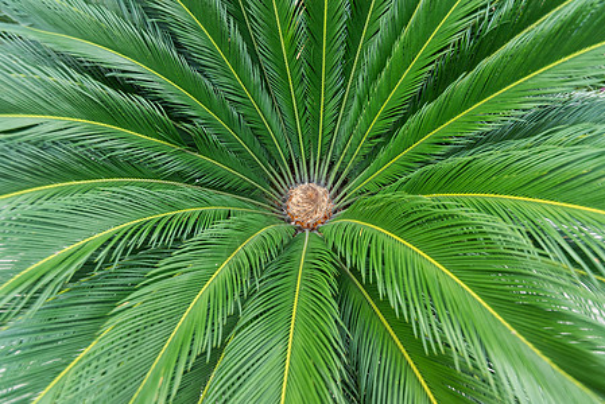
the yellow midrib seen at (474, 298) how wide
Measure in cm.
0.9
